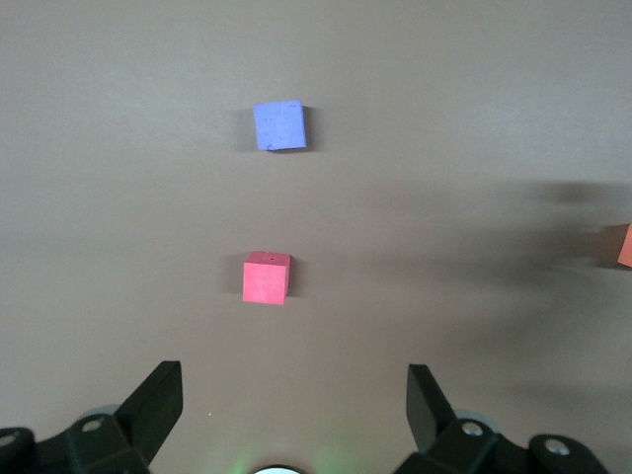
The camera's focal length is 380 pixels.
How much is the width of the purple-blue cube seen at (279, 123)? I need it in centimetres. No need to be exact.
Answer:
6 centimetres
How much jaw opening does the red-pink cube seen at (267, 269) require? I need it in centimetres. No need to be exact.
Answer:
6 centimetres
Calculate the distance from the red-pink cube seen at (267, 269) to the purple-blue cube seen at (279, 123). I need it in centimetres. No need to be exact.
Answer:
20 centimetres
